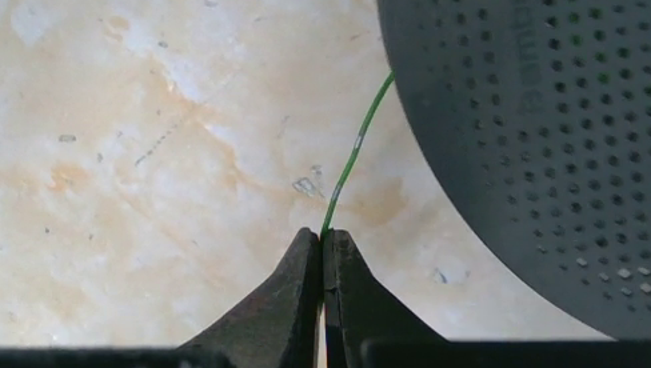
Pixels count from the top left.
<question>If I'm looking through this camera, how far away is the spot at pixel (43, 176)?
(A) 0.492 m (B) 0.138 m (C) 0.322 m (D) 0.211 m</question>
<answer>D</answer>
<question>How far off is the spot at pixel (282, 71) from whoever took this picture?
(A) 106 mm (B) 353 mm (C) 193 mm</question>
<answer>C</answer>
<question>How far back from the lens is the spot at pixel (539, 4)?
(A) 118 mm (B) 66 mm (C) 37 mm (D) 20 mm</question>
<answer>A</answer>
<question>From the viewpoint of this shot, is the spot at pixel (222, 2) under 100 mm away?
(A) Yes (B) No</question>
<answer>B</answer>
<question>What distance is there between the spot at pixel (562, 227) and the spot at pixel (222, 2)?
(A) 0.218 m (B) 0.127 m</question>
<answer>B</answer>
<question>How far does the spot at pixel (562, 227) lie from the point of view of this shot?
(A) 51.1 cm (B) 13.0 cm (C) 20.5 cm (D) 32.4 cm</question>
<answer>B</answer>
